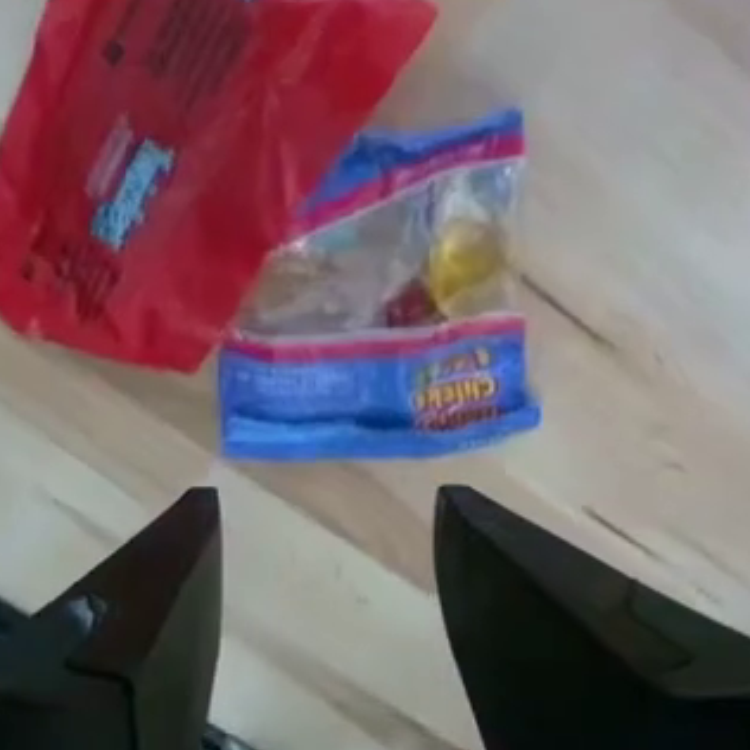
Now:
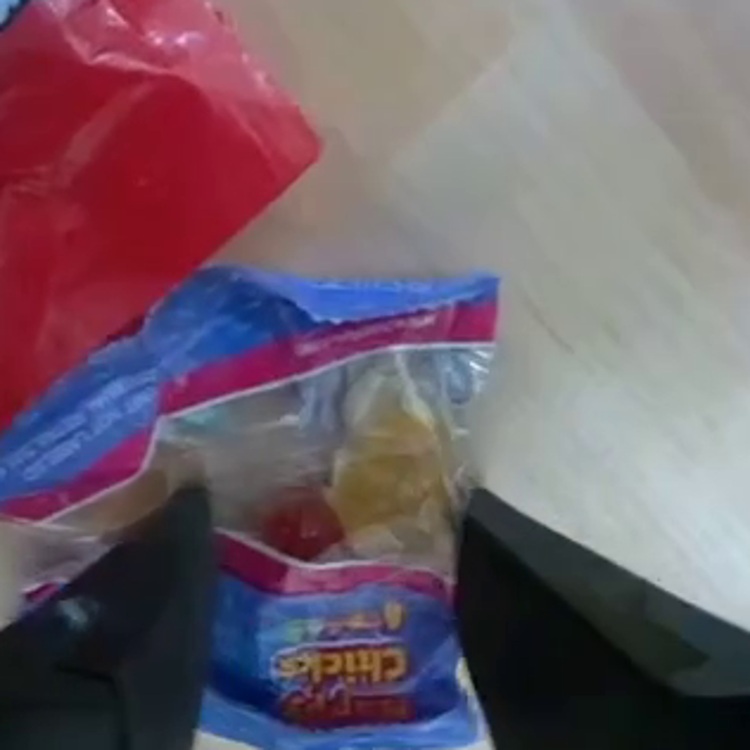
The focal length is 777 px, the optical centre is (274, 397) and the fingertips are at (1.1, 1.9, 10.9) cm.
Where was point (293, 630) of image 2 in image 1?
[420, 375]
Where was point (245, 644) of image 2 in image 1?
[390, 393]
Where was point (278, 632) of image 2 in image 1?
[411, 379]
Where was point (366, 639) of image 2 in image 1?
[467, 374]
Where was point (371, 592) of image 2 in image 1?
[467, 342]
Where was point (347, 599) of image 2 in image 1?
[453, 348]
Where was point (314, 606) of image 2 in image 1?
[432, 356]
